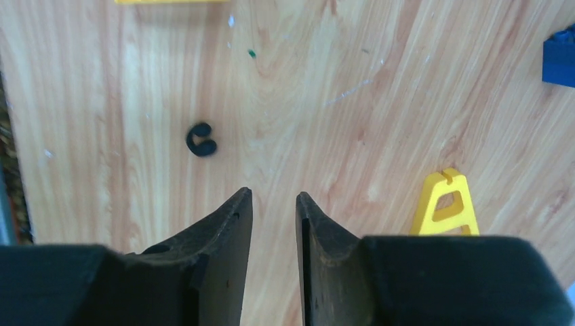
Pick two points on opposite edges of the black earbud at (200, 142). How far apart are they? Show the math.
True size ≈ 2.6 cm
Edges: (195, 125), (205, 156)
Apparent size = √((205 - 195)² + (156 - 125)²) = 33 px
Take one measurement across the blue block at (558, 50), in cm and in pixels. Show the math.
True size ≈ 4.4 cm
Edges: (558, 32), (558, 84)
Apparent size = 84 - 32 = 52 px
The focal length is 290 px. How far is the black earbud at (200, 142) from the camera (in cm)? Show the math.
Distance from the camera = focal length × true size / apparent size = 290 × 2.6 / 33 = 22.8 cm
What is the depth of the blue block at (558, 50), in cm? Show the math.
Distance from the camera = focal length × true size / apparent size = 290 × 4.4 / 52 = 24.5 cm
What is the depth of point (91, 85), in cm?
19.7
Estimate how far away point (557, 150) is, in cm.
31.5
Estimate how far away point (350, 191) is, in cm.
28.3
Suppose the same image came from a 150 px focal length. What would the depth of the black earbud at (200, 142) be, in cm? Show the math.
Distance from the camera = focal length × true size / apparent size = 150 × 2.6 / 33 = 11.8 cm
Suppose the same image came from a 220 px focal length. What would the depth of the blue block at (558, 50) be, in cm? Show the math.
Distance from the camera = focal length × true size / apparent size = 220 × 4.4 / 52 = 18.6 cm
